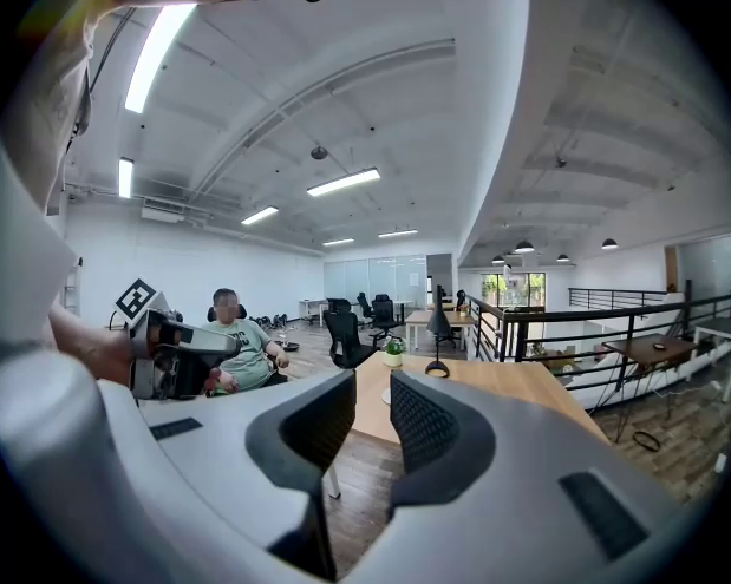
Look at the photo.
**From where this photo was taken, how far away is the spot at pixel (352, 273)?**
About 6.63 meters.

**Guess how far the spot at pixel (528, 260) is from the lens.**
About 4.66 meters.

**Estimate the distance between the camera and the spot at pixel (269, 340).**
About 1.43 meters.

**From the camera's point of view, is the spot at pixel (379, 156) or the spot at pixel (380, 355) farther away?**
The spot at pixel (379, 156).

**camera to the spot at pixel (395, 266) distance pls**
About 6.05 meters.

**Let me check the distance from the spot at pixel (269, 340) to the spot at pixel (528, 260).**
About 7.33 meters.

